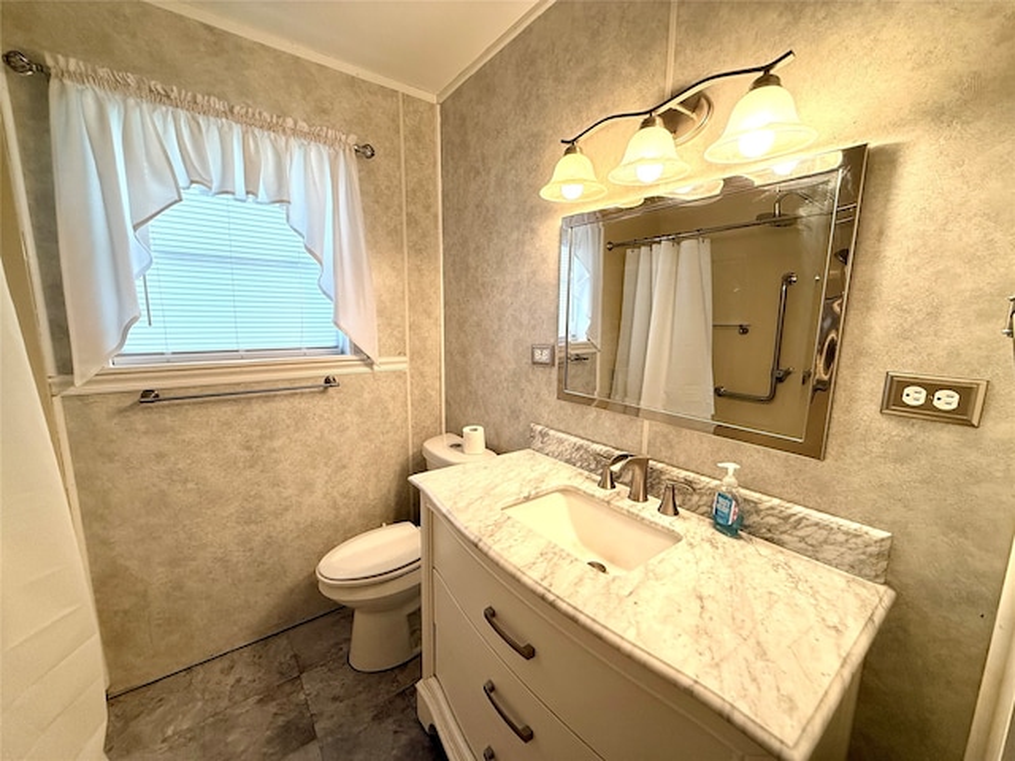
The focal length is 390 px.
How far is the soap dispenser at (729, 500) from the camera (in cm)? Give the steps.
Edge pixels: (727, 461), (726, 535)
Actual size: about 17.4 cm
Apparent size = sqrt((727 - 726)^2 + (535 - 461)^2) = 74 px
Depth = focal length * actual size / apparent size = 390 * 17.4 / 74 = 91.7 cm
